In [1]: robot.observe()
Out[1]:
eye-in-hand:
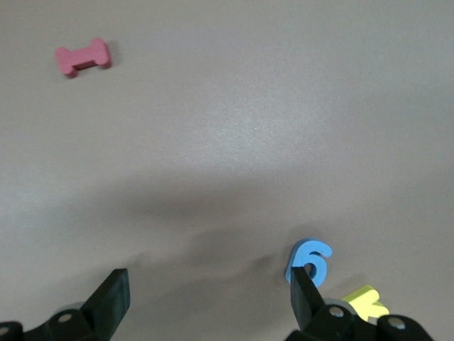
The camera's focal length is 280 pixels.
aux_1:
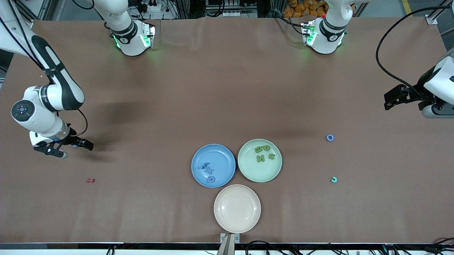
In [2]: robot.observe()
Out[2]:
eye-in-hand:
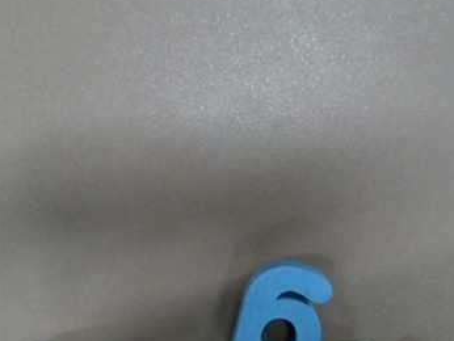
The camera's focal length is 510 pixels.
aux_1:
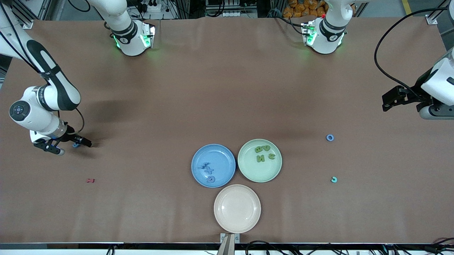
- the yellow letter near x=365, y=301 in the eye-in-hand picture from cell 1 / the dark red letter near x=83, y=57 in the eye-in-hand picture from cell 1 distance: 25 cm.
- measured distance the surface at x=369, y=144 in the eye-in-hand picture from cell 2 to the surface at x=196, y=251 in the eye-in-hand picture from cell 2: 6 cm.
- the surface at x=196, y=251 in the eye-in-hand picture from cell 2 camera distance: 14 cm.
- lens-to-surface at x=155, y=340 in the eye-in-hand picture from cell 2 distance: 15 cm.
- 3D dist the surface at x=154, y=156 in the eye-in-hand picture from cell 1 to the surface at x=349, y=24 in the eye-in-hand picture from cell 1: 16 cm.
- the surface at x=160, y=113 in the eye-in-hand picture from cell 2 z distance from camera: 14 cm.
